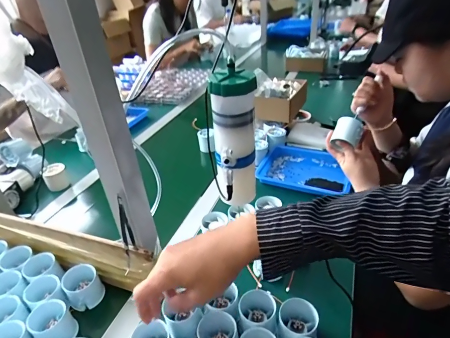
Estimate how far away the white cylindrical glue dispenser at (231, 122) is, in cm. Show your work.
Opposite edges: (231, 57), (228, 204)
Physical size ≈ 19.2 cm
Apparent size = √((231 - 228)² + (204 - 57)²) = 147 px
Focal length ≈ 310 px
Depth = focal length × physical size / apparent size = 310 × 19.2 / 147 = 40.5 cm
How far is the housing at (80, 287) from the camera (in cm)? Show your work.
Opposite edges: (72, 266), (93, 307)
Physical size ≈ 7.5 cm
Apparent size = √((93 - 72)² + (307 - 266)²) = 46 px
Depth = focal length × physical size / apparent size = 310 × 7.5 / 46 = 50.5 cm
